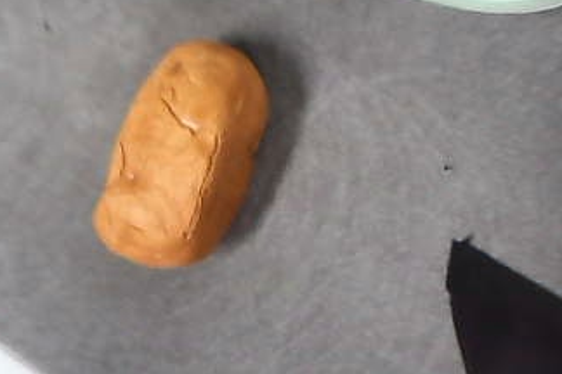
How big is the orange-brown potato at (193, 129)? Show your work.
Physical span ≈ 9.0 cm
Opposite edges: (148, 264), (222, 44)
Apparent span = √((222 − 148)² + (264 − 44)²) = 232 px
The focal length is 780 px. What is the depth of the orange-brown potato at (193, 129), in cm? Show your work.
Distance = focal length × physical span ÷ apparent span = 780 × 9.0 ÷ 232 = 30.3 cm
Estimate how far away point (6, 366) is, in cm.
35.7
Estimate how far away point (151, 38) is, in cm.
36.1
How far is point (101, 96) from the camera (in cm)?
36.6
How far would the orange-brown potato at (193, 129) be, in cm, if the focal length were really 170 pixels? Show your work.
Distance = focal length × physical span ÷ apparent span = 170 × 9.0 ÷ 232 = 6.6 cm
